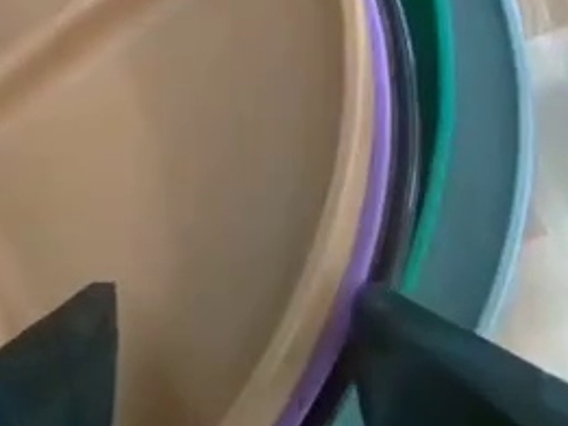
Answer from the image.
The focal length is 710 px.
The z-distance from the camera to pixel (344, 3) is 5 in.
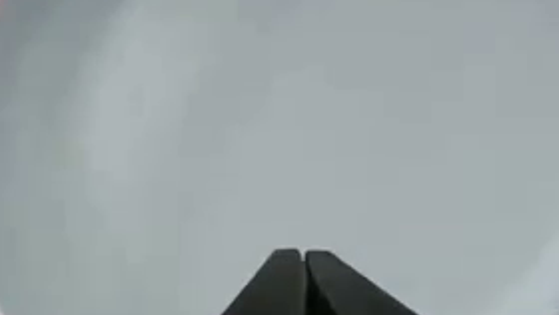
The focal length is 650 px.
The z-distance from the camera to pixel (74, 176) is 7 in.
